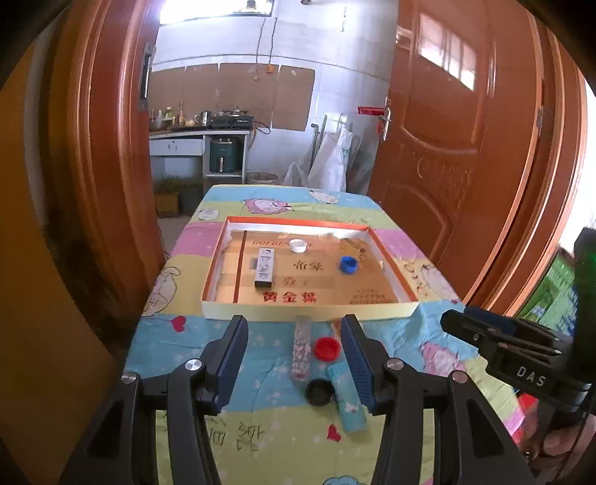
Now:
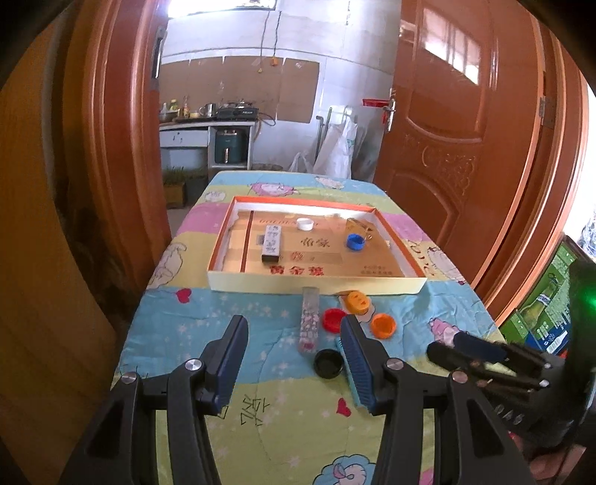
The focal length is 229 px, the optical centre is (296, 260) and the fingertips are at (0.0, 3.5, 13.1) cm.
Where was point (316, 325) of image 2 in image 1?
[308, 356]
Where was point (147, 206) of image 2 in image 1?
[138, 225]
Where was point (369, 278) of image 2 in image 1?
[361, 302]
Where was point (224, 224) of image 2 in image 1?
[217, 248]
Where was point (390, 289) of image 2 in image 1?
[383, 313]
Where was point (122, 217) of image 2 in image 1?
[112, 237]
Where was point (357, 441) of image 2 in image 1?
[346, 464]
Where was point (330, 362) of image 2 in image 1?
[321, 390]
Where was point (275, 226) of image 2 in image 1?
[268, 249]
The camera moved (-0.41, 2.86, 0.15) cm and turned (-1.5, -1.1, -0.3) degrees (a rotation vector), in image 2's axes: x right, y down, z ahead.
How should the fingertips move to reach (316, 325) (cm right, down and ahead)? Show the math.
In image 1: (308, 356)
Lens distortion: too large to triangulate
Depth ≈ 23.1 cm
Right of the camera ≈ 2.2 cm
Down from the camera ≈ 6.7 cm
From the fingertips = (right, down, depth) - fingertips = (2.2, 6.7, 23.1) - (0.0, 3.5, 13.1) = (2.2, 3.2, 10.0) cm
If I closed now, would that point be between the fingertips? no
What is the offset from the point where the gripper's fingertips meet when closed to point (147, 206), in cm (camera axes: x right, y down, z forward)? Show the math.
In image 1: (138, 225)
Lens distortion: too large to triangulate
Depth ≈ 26.1 cm
Right of the camera ≈ -20.4 cm
Down from the camera ≈ -7.4 cm
From the fingertips = (right, down, depth) - fingertips = (-20.4, -7.4, 26.1) - (0.0, 3.5, 13.1) = (-20.4, -10.9, 13.0) cm
If I closed now, would that point be between the fingertips? no
